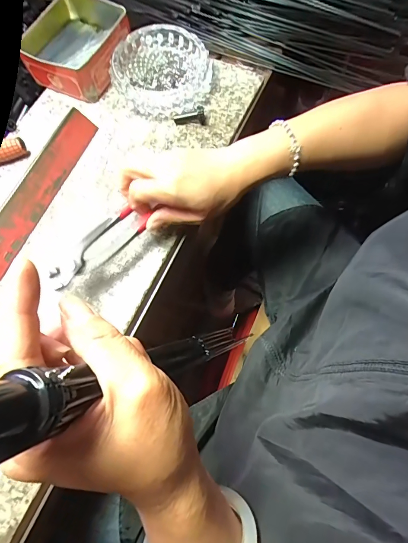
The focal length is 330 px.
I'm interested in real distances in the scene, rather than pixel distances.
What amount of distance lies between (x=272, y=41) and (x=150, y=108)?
0.201 metres

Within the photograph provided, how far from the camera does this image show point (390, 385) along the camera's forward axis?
0.193 m

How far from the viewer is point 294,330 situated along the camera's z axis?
15.30 inches

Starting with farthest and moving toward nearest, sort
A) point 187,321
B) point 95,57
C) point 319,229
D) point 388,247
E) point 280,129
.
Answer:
point 187,321 > point 319,229 > point 95,57 > point 280,129 > point 388,247

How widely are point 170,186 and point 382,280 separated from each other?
19.5cm

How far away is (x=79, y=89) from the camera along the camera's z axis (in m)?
0.407

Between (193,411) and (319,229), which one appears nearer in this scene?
(193,411)

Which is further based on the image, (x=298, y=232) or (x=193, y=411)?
(x=298, y=232)

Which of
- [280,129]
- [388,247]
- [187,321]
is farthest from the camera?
[187,321]

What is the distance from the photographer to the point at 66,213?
1.236 feet

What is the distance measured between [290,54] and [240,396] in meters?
0.437

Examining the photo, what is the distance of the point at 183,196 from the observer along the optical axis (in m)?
0.304

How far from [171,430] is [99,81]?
42.8 cm

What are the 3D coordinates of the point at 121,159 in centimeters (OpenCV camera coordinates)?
(-9.8, -13.3, 38.9)

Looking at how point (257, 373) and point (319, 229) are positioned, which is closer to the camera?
point (257, 373)

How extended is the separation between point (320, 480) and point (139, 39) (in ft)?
1.670

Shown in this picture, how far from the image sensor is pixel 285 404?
1.045ft

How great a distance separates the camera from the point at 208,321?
3.168ft

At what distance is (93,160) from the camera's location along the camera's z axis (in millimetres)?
393

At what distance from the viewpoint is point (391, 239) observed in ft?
0.870

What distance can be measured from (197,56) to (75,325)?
408 mm

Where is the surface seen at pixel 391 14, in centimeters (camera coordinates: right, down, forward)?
(23.7, -32.5, 41.4)

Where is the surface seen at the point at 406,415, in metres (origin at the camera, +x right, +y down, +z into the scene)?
(0.106, 0.075, 0.172)
